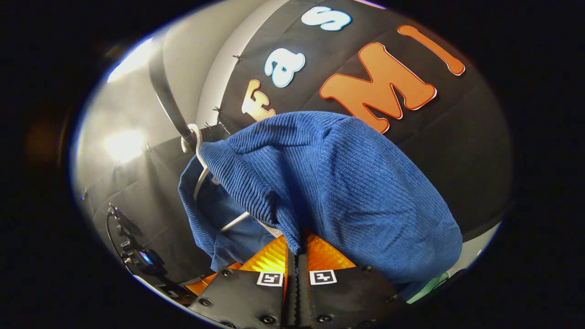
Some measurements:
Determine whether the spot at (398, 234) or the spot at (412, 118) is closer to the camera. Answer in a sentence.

Of the spot at (398, 234) and the spot at (412, 118), the camera is closer to the spot at (398, 234).

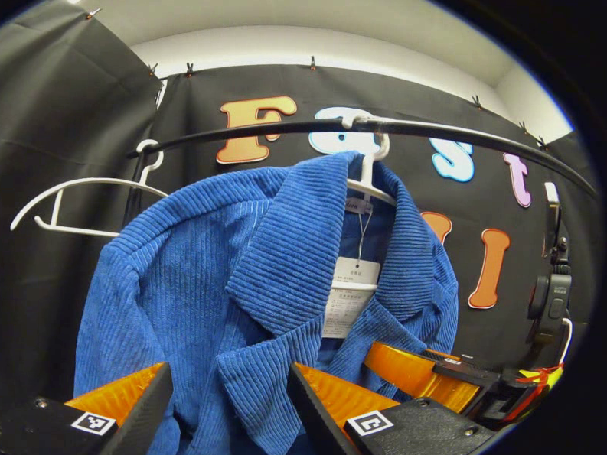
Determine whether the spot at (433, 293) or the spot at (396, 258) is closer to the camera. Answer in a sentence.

Of the spot at (433, 293) and the spot at (396, 258), the camera is closer to the spot at (396, 258).

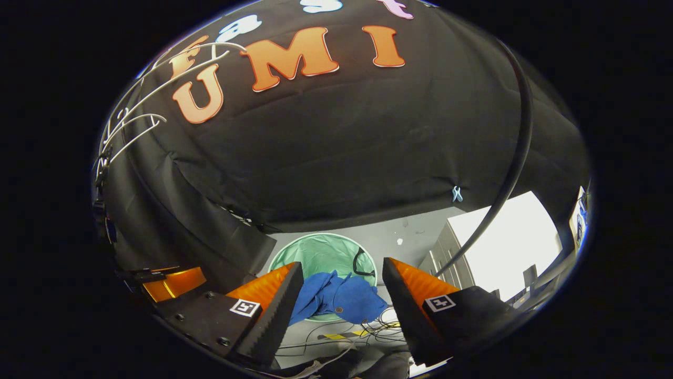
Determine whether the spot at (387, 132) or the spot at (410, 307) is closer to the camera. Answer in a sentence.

Of the spot at (387, 132) and the spot at (410, 307), the camera is closer to the spot at (410, 307).

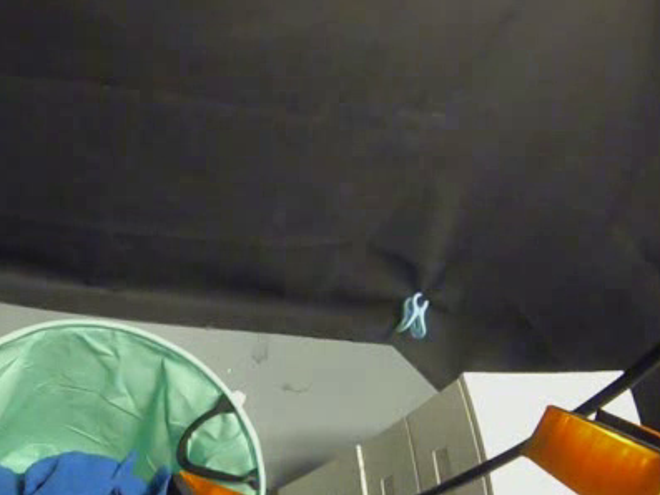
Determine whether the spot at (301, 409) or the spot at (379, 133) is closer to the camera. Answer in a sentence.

Of the spot at (301, 409) and the spot at (379, 133), the camera is closer to the spot at (379, 133).

